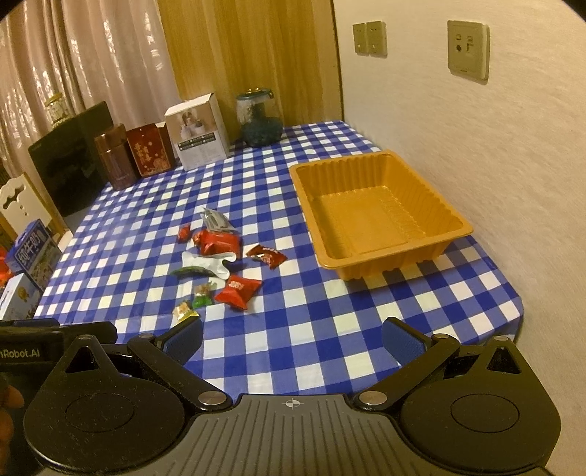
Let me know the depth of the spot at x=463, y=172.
372 mm
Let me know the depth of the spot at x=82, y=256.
512 mm
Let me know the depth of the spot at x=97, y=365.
61 mm
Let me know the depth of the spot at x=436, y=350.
75 mm
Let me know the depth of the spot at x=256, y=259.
425 mm
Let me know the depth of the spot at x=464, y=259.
355 mm
